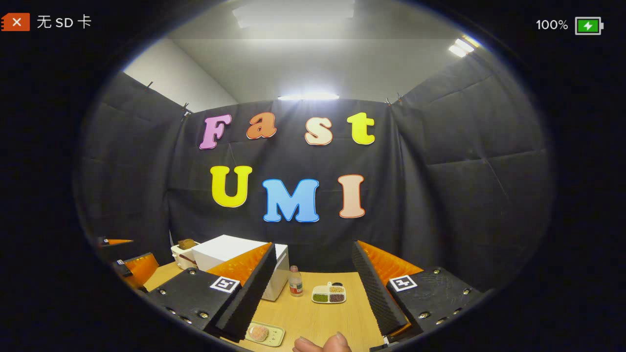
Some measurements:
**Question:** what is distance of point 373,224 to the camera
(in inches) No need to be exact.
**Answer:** 36

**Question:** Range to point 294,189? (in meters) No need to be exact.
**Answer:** 0.97

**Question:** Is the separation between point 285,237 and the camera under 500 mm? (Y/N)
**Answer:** N

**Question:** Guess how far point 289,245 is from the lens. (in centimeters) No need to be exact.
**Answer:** 91

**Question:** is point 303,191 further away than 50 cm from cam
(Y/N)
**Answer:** Y

